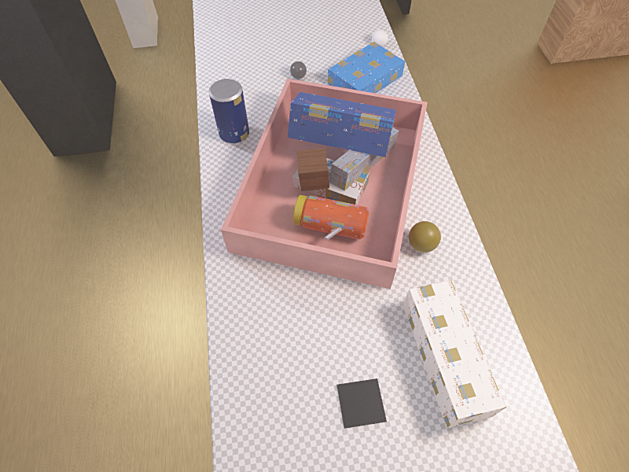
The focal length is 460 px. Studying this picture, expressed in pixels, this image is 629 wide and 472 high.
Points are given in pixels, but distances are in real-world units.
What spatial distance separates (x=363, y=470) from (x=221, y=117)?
68.1 centimetres

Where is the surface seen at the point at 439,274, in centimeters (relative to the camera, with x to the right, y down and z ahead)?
(22.1, 6.9, 82.1)

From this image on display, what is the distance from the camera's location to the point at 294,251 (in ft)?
2.563

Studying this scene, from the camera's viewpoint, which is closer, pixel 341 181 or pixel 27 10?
pixel 341 181

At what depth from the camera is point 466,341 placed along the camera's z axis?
27.09 inches

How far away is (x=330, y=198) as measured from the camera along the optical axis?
90.2 cm

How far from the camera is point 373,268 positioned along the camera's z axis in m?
0.762

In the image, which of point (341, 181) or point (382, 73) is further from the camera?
point (382, 73)

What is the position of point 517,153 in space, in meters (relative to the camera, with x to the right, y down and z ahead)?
(0.833, -0.340, 1.901)

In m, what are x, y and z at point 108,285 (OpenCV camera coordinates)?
(-0.701, 0.170, 1.581)

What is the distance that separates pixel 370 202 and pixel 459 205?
0.173 meters

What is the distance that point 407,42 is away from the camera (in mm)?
2295

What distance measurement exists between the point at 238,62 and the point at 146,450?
108.0cm

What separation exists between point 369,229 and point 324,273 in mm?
127

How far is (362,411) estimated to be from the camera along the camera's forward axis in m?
0.694

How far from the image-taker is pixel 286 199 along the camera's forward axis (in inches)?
35.75

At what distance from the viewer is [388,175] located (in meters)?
0.939

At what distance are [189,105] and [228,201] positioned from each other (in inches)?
51.91

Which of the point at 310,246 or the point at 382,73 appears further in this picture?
the point at 382,73

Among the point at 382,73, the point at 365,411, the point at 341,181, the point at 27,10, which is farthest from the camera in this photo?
the point at 27,10

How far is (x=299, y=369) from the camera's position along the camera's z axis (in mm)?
731

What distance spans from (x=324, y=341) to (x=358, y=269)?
0.131m

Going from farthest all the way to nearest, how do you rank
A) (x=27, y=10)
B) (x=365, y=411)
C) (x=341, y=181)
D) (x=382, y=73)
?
1. (x=27, y=10)
2. (x=382, y=73)
3. (x=341, y=181)
4. (x=365, y=411)
